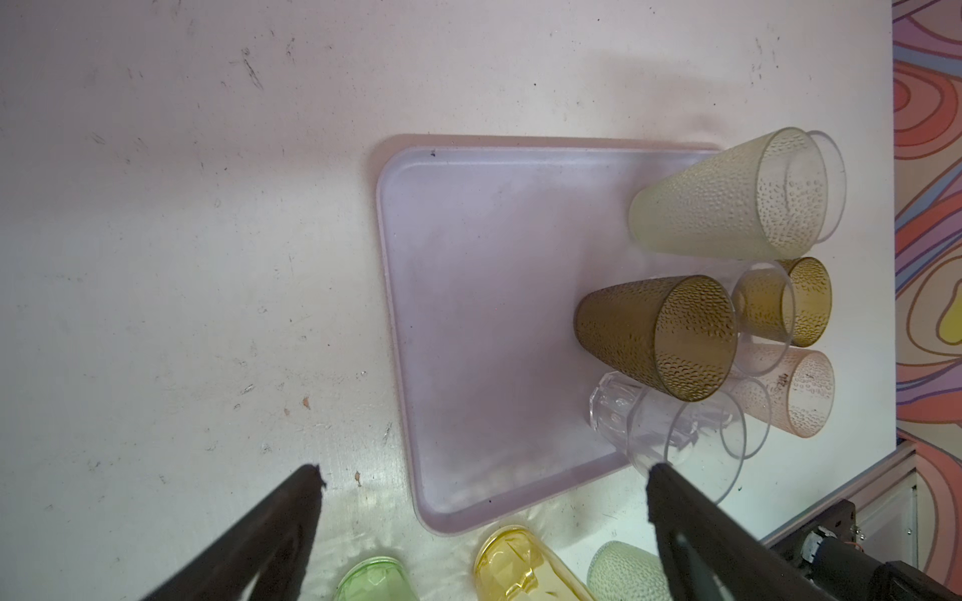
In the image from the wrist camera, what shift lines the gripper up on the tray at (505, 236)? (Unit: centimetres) 1.9 cm right / 0.6 cm up
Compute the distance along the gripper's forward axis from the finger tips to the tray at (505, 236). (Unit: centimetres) About 19.8 cm
